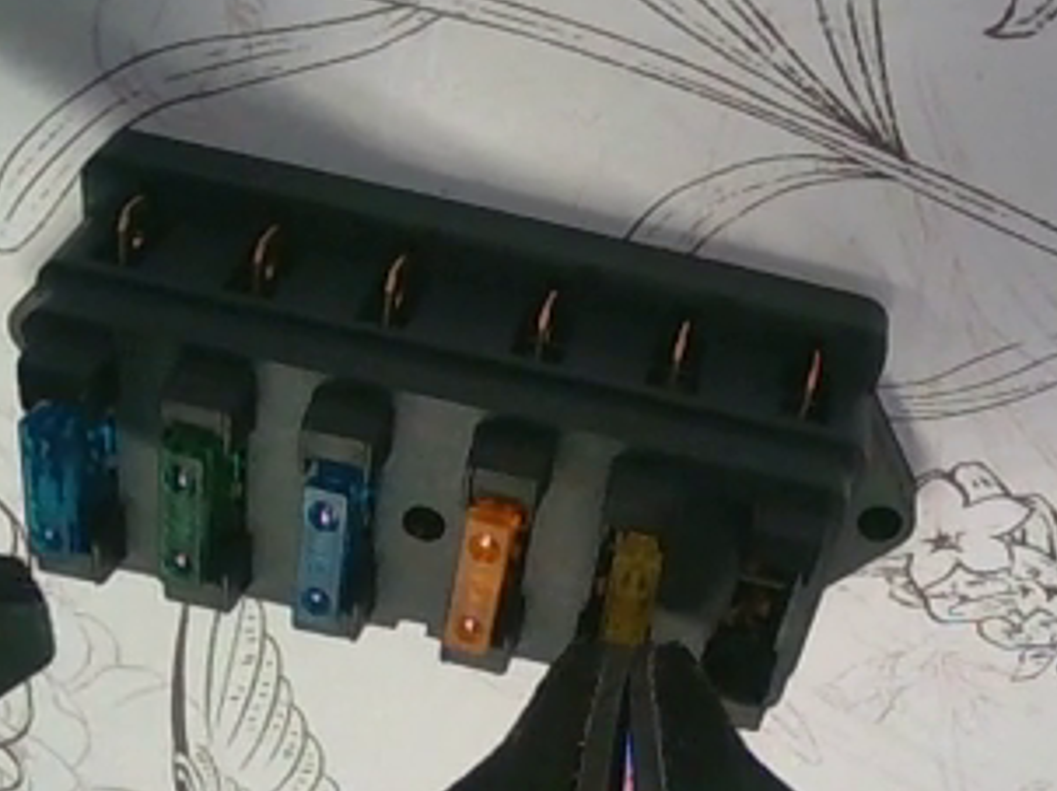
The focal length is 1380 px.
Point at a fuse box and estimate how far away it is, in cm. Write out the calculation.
Pixel: (341, 400)
Edges: (16, 334), (904, 533)
Apparent span = √((904 - 16)² + (533 - 334)²) = 910 px
Physical span ≈ 10.4 cm
Depth = focal length × physical span / apparent span = 1380 × 10.4 / 910 = 15.8 cm
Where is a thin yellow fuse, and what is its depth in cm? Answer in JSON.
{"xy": [638, 558], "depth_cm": 15.1}
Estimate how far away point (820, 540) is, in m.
0.147
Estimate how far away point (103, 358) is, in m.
0.145
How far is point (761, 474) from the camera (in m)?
0.146
